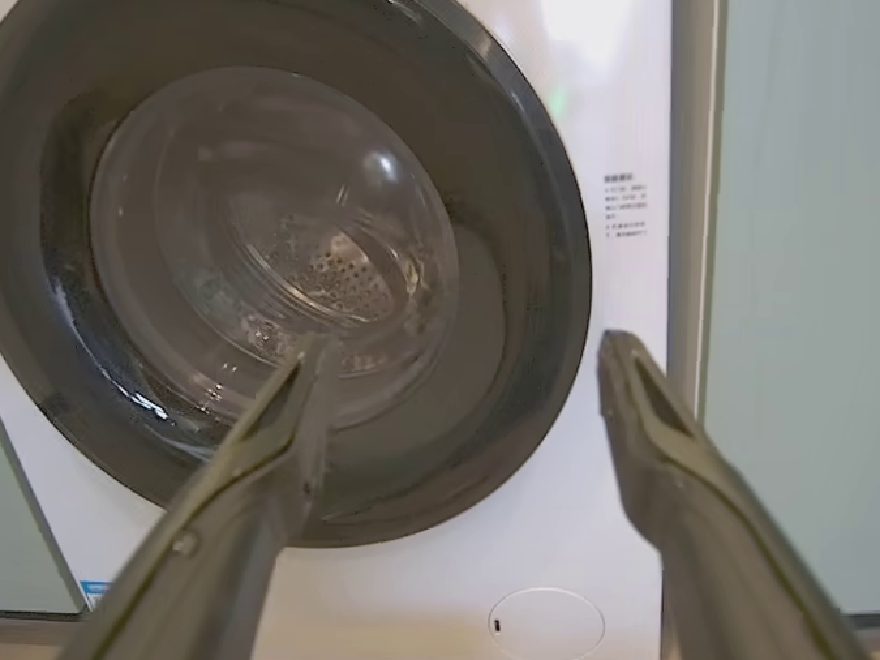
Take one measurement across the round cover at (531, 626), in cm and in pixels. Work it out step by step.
Real size ~ 10.9 cm
Edges: (492, 626), (604, 626)
Size in pixels = 604 - 492 = 112 px
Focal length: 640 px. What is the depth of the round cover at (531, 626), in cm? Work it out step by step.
Depth = focal length * real size / size in pixels = 640 * 10.9 / 112 = 62.3 cm
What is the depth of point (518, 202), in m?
0.44
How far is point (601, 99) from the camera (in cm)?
44.5
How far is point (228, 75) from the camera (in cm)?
45.7
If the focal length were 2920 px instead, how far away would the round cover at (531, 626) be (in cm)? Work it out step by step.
Depth = focal length * real size / size in pixels = 2920 * 10.9 / 112 = 284.2 cm
